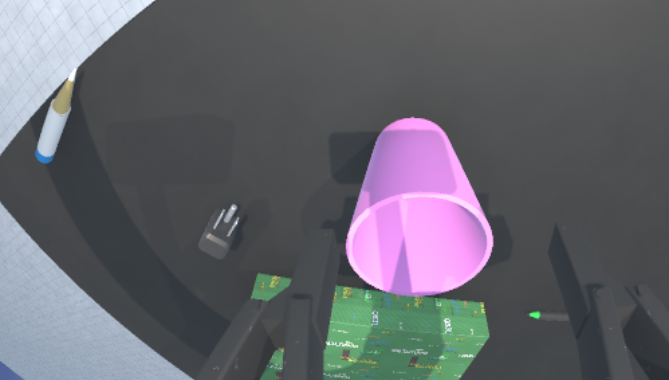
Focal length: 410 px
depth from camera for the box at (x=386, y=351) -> approx. 0.37m
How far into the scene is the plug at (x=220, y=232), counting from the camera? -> approx. 0.31m
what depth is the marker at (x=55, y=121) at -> approx. 0.28m
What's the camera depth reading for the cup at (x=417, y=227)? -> approx. 0.26m
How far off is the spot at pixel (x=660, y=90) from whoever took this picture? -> approx. 0.22m
